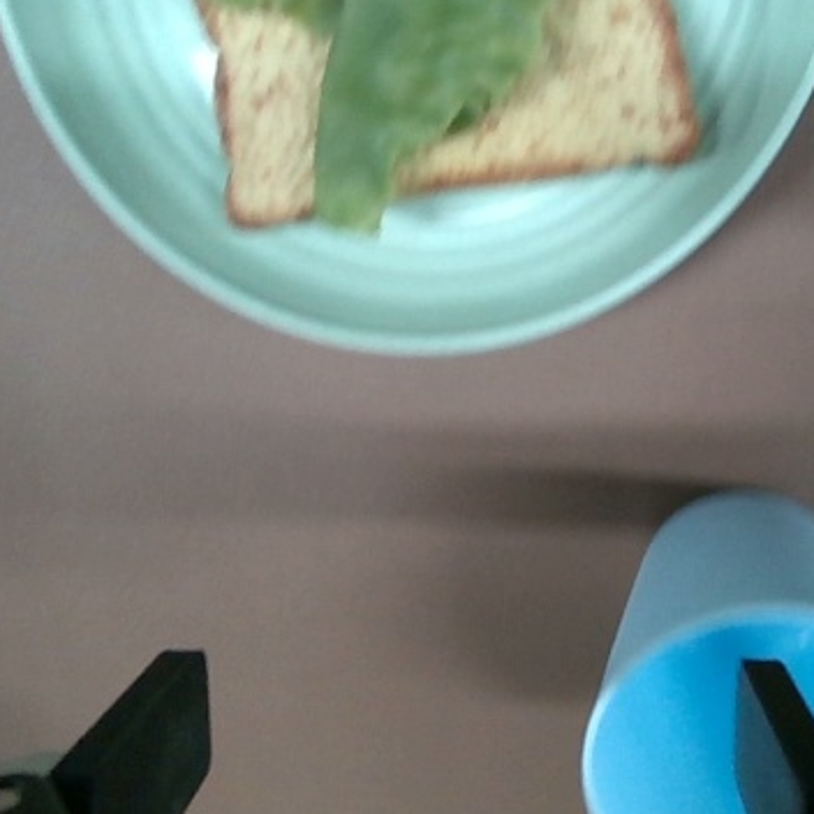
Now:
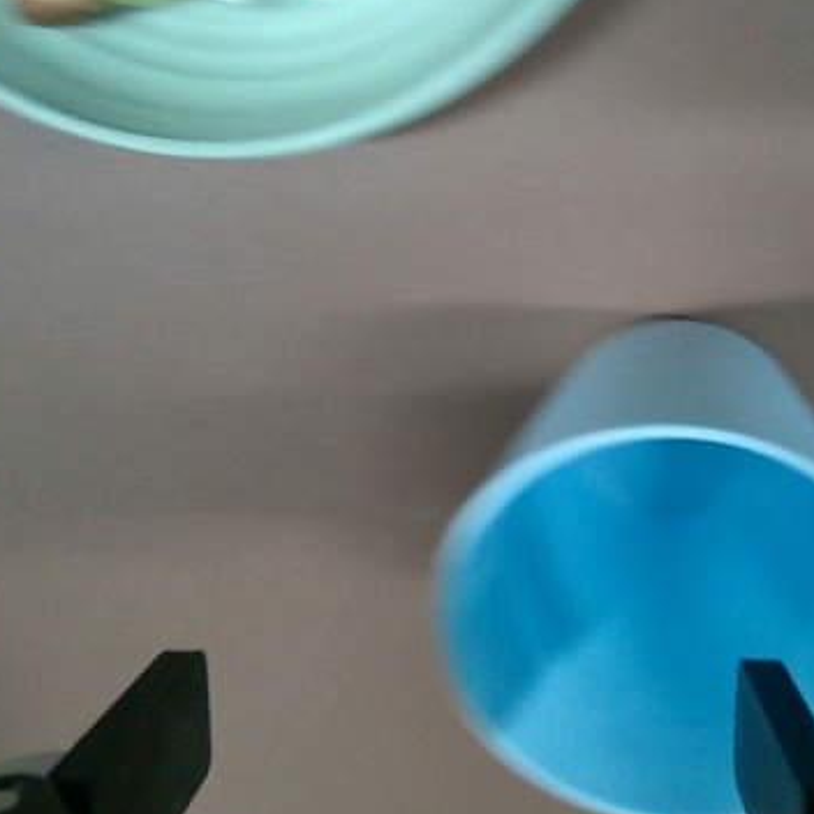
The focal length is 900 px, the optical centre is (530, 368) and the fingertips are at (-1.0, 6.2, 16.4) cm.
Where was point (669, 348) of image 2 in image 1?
[744, 512]
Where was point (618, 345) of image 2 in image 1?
[704, 509]
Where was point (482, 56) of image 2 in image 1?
[620, 288]
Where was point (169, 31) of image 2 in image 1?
[348, 238]
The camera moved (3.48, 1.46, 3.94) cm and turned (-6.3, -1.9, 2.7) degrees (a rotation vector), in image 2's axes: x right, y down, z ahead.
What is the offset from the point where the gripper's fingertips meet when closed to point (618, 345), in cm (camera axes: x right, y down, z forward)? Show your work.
In image 1: (704, 509)
Lens distortion: small
With the camera's turn undone = (704, 509) rotated by (6.3, 1.9, -2.7) degrees = (737, 401)
Shift in x = 737 - 618 = 119 px
Pixels from centre = 737 - 530 = 207 px
Depth = (focal length × move right - pixels from centre × move ahead) / shift = (900 × 3.48 - 207 × 3.94) / 119 = (3132 - 815.58) / 119 = 2316.42 / 119 = 19.5 cm
Right of the camera = (x - centre x) × depth / focal length = (618 - 530) × 19.5 / 900 = 1.9 cm
Down from the camera = (y - centre y) × depth / focal length = (345 - 368) × 19.5 / 900 = -0.5 cm
Offset = (right, down, depth) - fingertips = (1.9, -0.5, 19.5) - (-1.0, 6.2, 16.4) = (2.9, -6.7, 3.1) cm
If I closed now, would that point be between the fingertips? no
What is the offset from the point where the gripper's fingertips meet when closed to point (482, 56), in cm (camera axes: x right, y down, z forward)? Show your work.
In image 1: (620, 288)
Lens distortion: small
With the camera's turn undone = (620, 288) rotated by (6.3, 1.9, -2.7) degrees = (646, 181)
Shift in x = 646 - 482 = 164 px
Pixels from centre = 646 - 530 = 116 px
Depth = (focal length × move right - pixels from centre × move ahead) / shift = (900 × 3.48 - 116 × 3.94) / 164 = (3132 - 457.04) / 164 = 2674.96 / 164 = 16.3 cm
Right of the camera = (x - centre x) × depth / focal length = (482 - 530) × 16.3 / 900 = -0.9 cm
Down from the camera = (y - centre y) × depth / focal length = (56 - 368) × 16.3 / 900 = -5.7 cm
Offset = (right, down, depth) - fingertips = (-0.9, -5.7, 16.3) - (-1.0, 6.2, 16.4) = (0.1, -11.9, -0.1) cm
If I closed now, would that point be between the fingertips? no
